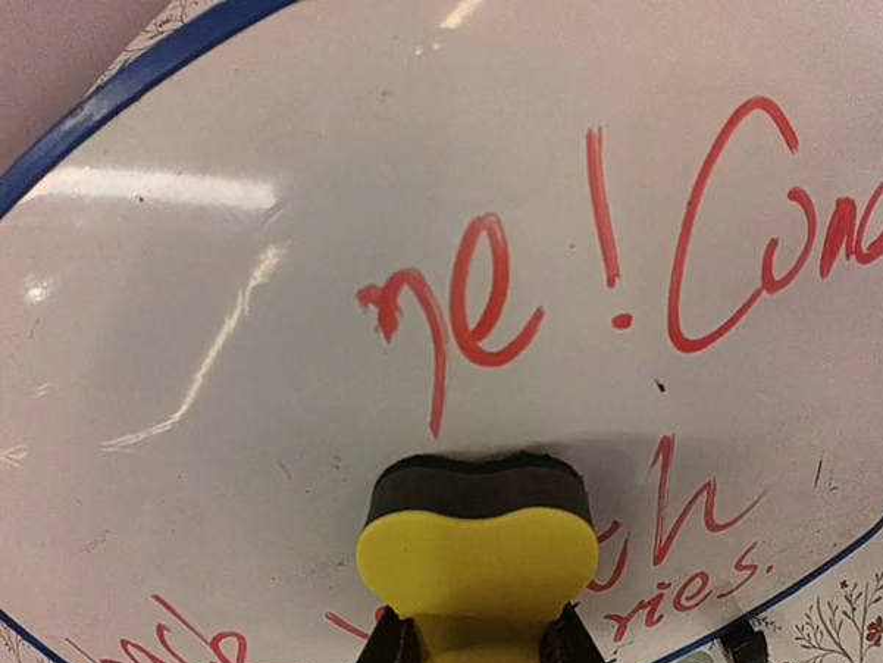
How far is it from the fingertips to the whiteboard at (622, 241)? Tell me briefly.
Measured at the fingertips, my distance to the whiteboard at (622, 241) is 0.08 meters.
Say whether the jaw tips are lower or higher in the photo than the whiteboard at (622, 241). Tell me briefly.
In the photo, the jaw tips appear lower than the whiteboard at (622, 241).
